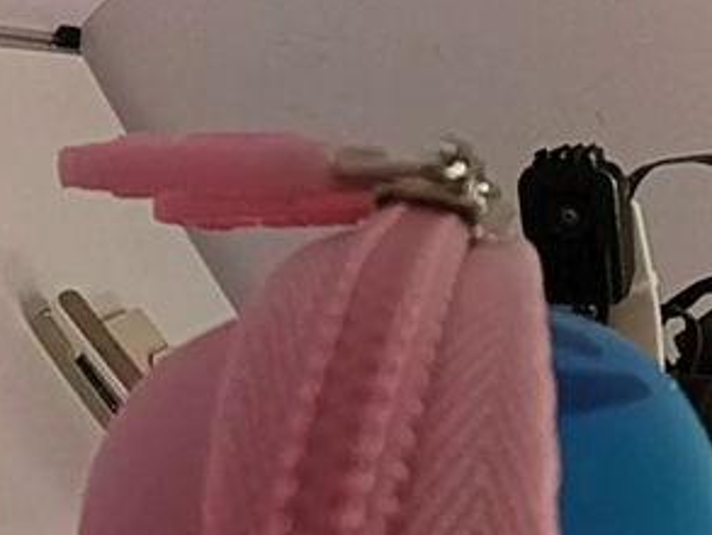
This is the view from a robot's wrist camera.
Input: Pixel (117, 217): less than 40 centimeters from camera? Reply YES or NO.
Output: NO
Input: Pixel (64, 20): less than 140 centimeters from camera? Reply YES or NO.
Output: YES
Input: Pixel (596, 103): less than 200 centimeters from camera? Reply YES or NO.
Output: YES
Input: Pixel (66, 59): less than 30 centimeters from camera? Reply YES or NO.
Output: NO
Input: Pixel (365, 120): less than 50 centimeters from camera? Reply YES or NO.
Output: NO
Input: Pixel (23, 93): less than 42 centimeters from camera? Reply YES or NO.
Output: NO
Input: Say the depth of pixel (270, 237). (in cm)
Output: 80.2
